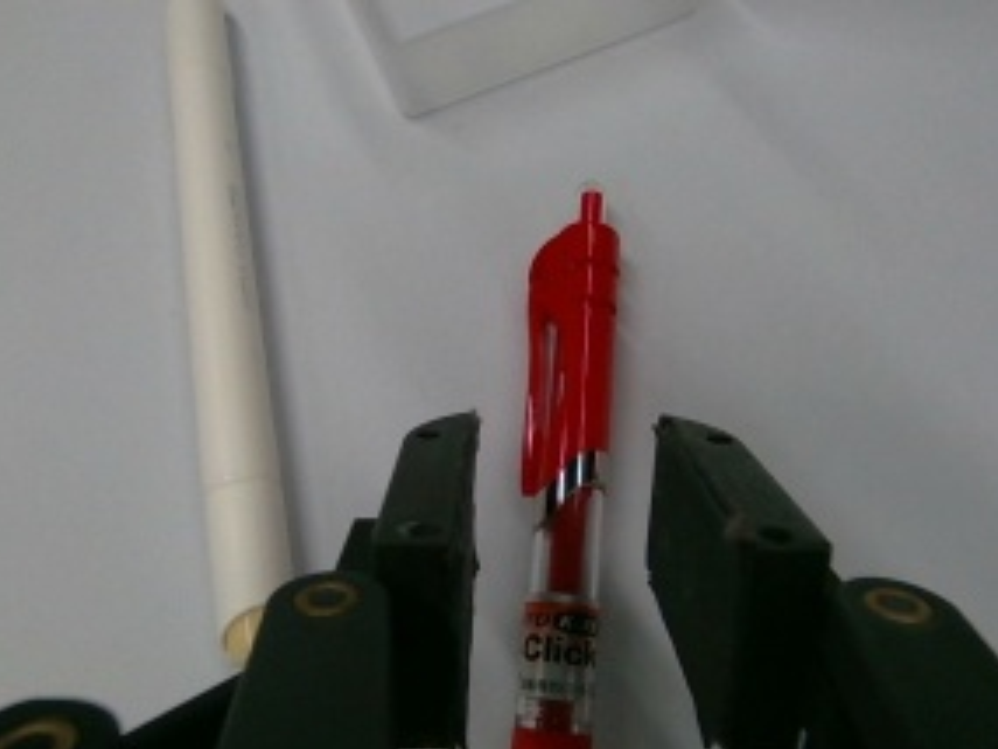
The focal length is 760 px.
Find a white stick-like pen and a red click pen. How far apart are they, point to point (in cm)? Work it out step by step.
White stick-like pen: at (225, 295), depth ~ 13.8 cm
Red click pen: at (572, 316), depth ~ 13.0 cm
Offset in the image plane ~ 6.2 cm
Depth offset = 13.8 - 13.0 = 0.8 cm
Total distance = sqrt(offset in the image plane**2 + depth offset**2) = sqrt(6.2**2 + 0.8**2) = 6.3 cm
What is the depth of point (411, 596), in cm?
7.3
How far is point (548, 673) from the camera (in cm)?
11.1
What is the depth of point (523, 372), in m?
0.138
